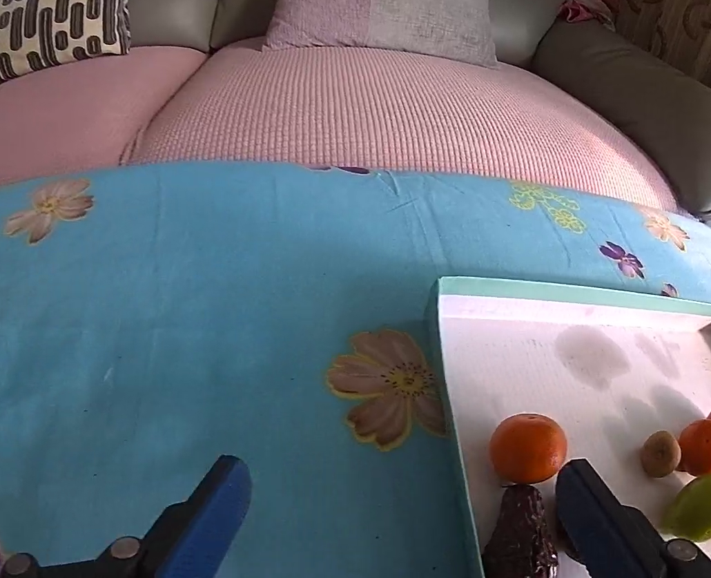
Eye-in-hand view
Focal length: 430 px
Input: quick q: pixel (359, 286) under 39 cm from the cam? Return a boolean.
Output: true
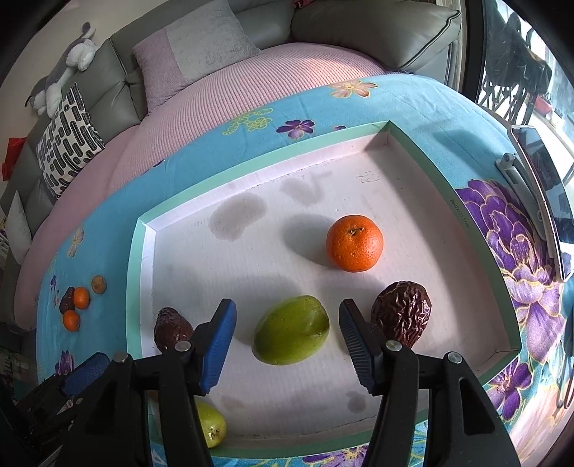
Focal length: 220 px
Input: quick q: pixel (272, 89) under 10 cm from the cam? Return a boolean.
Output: false
